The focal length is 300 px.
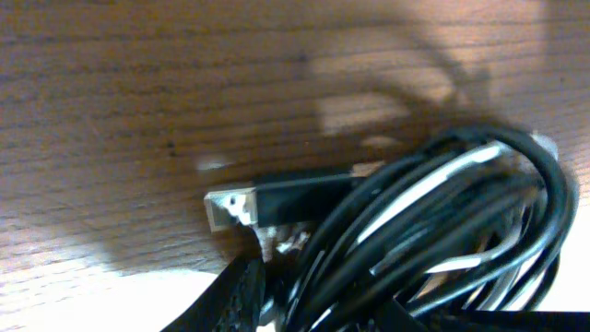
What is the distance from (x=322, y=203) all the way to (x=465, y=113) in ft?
0.19

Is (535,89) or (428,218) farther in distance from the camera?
(535,89)

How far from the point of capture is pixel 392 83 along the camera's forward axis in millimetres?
86

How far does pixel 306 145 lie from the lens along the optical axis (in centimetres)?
8.6

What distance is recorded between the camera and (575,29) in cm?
10.2

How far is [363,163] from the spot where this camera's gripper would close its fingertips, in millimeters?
41

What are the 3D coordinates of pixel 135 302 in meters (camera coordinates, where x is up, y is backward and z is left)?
(-0.041, -0.089, 0.049)

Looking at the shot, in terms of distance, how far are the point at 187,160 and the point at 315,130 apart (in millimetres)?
35

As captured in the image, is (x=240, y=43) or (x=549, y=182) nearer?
(x=240, y=43)

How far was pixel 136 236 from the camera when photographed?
3.14 inches

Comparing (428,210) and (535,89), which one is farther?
(535,89)

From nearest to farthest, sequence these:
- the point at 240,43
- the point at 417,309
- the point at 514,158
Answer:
1. the point at 240,43
2. the point at 417,309
3. the point at 514,158

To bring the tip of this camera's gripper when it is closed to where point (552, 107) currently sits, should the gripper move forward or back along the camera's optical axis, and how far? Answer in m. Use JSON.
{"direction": "forward", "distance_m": 0.021}

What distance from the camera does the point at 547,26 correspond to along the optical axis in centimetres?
9.7

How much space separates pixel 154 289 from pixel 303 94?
7.2cm

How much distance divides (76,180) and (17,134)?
1.4 centimetres

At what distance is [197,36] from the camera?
65 mm

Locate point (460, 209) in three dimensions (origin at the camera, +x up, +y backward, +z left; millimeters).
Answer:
(-13, -91, -50)

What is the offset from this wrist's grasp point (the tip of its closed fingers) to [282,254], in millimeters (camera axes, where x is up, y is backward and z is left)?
(6, 0, 4)

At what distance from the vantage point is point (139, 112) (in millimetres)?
67

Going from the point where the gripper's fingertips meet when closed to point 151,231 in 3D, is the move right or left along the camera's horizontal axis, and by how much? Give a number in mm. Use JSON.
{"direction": "left", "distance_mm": 38}

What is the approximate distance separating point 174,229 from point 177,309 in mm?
32

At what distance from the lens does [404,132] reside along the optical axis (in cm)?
9.6

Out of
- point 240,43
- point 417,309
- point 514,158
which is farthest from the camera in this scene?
point 514,158

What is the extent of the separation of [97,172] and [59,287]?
36mm

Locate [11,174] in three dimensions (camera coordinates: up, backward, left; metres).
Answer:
(-0.002, -0.064, 0.061)

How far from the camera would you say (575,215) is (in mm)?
163
